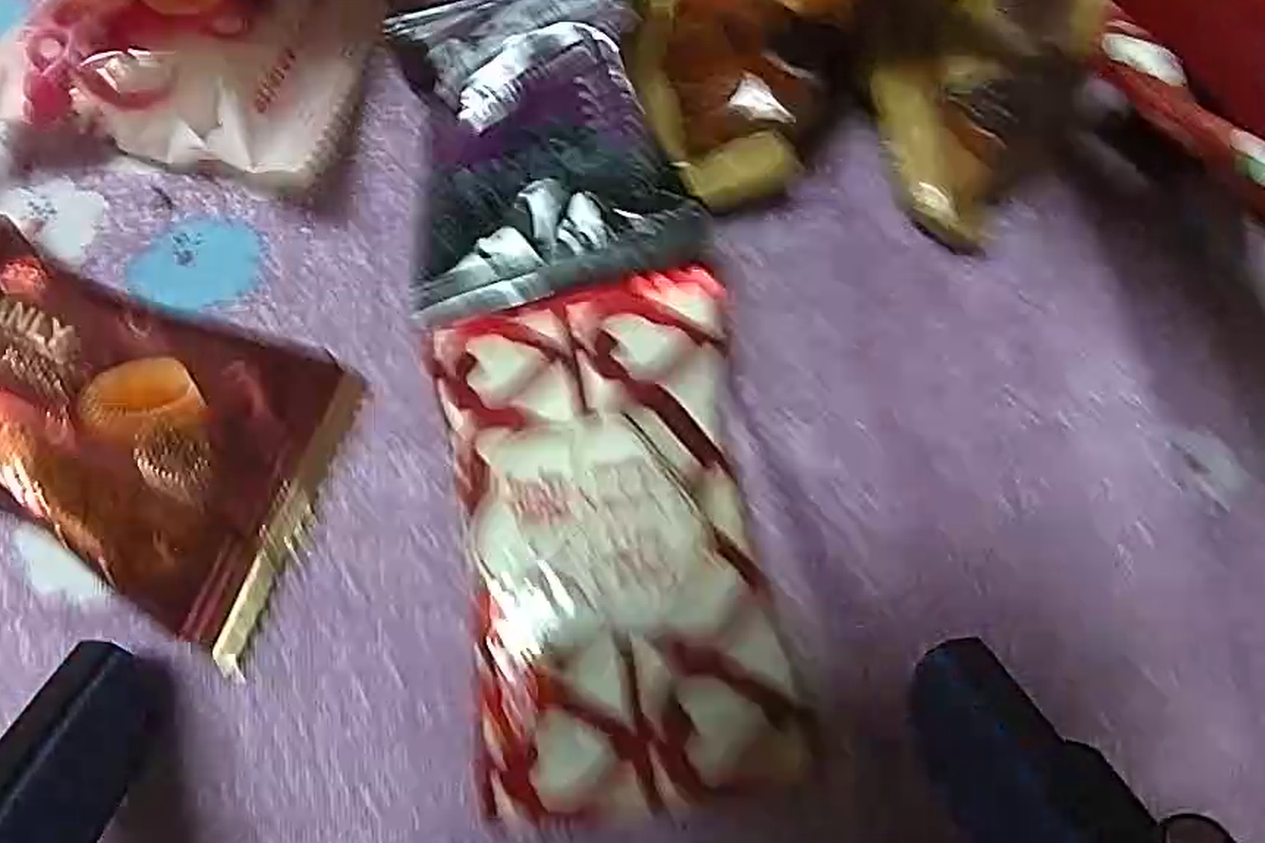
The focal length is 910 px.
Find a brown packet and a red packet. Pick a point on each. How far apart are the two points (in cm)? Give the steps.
Brown packet: at (170, 444), depth ≈ 12.3 cm
Red packet: at (633, 676), depth ≈ 11.4 cm
Difference in the image plane ≈ 7.1 cm
Depth difference = 12.3 − 11.4 = 0.9 cm
Total distance = √(difference in the image plane² + depth difference²) = √(7.1² + 0.9²) = 7.2 cm
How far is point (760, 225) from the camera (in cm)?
15.0
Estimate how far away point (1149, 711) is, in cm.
11.7
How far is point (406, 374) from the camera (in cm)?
13.5
